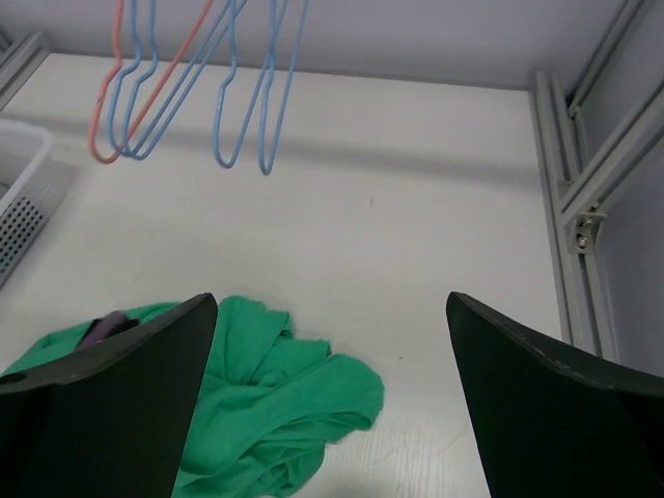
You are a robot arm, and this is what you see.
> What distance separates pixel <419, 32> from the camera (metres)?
0.706
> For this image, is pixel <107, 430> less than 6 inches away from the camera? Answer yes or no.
Yes
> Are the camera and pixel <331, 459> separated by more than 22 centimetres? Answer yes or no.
Yes
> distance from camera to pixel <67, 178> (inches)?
26.8
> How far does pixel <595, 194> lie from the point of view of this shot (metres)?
0.482
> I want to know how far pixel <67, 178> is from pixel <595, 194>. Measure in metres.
0.793
